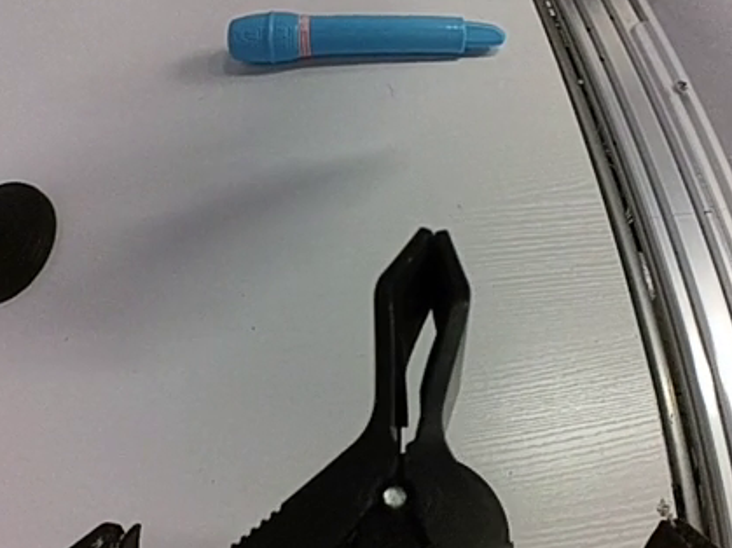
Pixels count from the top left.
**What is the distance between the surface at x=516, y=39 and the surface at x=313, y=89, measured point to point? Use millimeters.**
187 mm

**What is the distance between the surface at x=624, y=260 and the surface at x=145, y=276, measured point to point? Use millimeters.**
347 mm

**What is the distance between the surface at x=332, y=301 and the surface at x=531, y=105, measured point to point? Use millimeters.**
229 mm

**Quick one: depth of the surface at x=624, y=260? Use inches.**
15.7 in

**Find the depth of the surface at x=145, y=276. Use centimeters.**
41.9 cm

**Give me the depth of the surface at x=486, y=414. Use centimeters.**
36.0 cm

